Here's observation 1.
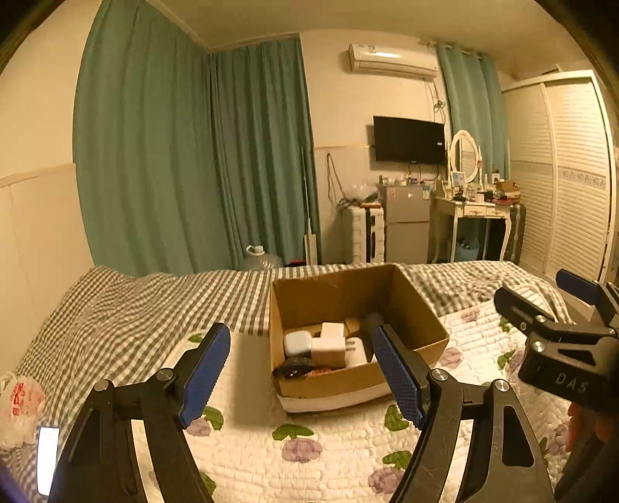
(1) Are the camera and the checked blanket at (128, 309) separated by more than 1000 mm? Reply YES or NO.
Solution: NO.
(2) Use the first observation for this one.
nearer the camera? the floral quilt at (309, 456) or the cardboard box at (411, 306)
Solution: The floral quilt.
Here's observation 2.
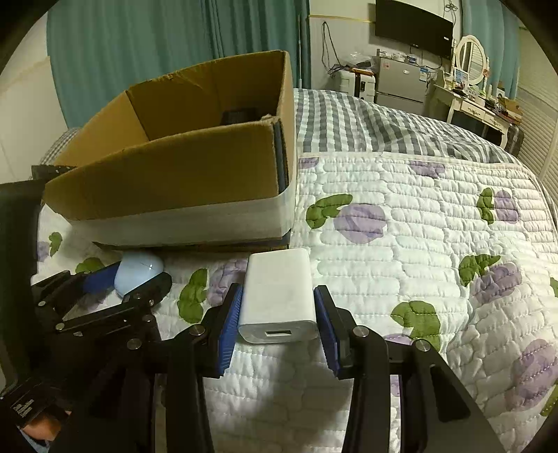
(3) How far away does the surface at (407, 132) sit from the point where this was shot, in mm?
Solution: 210 mm.
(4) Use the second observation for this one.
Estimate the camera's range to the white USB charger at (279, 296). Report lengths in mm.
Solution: 104 mm.
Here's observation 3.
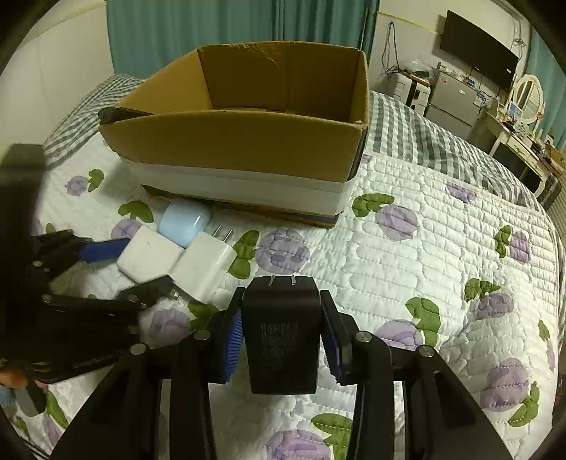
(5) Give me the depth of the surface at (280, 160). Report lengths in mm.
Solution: 126 mm.
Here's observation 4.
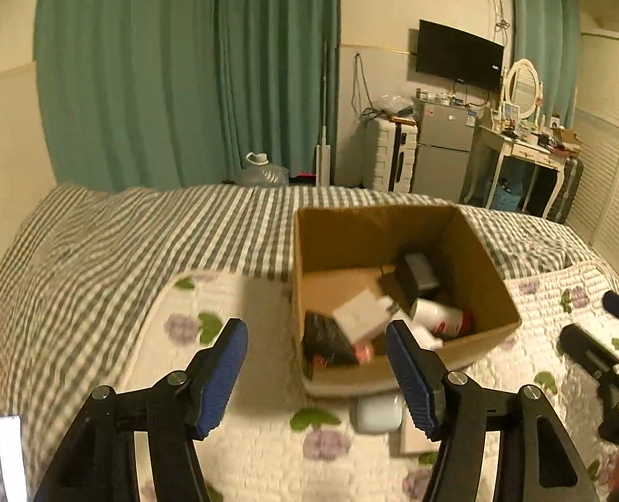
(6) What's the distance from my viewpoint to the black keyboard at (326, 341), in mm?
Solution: 195 mm.
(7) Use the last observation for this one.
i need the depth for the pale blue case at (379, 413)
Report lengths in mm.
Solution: 241 mm.
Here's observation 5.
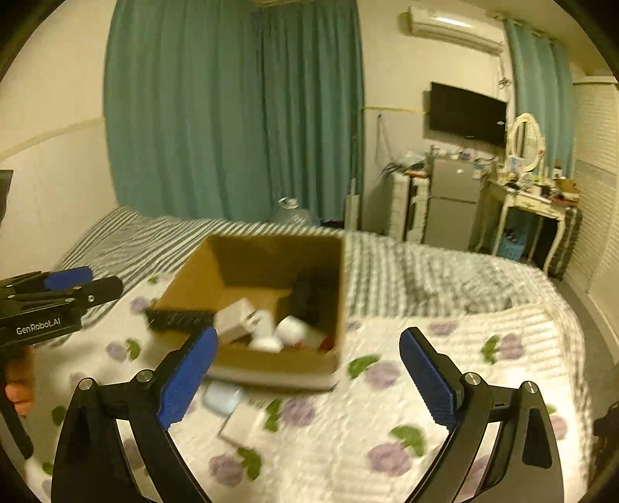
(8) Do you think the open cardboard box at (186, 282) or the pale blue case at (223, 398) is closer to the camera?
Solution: The pale blue case.
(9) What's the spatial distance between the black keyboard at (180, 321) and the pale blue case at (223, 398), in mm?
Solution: 117 mm.
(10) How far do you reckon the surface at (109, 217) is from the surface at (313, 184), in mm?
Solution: 1800 mm.
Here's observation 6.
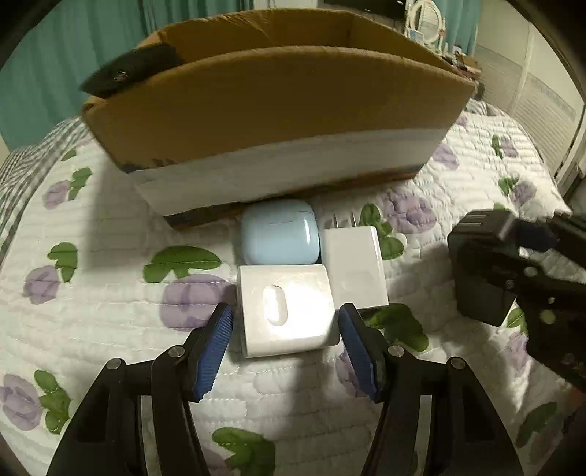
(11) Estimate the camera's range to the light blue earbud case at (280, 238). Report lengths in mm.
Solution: 135 mm.
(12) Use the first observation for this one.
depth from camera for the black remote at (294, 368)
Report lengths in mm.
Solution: 225 mm.
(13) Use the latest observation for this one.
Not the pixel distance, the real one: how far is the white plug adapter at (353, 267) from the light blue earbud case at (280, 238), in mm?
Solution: 47 mm.
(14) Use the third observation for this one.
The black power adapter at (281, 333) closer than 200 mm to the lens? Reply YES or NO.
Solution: YES.
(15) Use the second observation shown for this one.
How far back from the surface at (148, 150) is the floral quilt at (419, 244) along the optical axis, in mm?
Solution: 72 mm.
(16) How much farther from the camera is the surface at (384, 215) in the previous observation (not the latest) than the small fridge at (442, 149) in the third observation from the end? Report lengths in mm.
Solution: 481 mm.
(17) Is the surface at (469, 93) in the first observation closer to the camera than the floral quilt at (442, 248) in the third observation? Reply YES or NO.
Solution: NO.
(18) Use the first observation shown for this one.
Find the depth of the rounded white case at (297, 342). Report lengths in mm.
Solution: 374 mm.
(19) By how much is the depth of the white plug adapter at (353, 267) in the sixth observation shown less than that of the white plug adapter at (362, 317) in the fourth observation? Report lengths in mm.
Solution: 156 mm.
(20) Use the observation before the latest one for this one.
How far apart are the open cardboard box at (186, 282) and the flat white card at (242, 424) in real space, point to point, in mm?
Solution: 200 mm.
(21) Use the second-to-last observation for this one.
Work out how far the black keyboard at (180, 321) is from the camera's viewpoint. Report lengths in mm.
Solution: 216 mm.
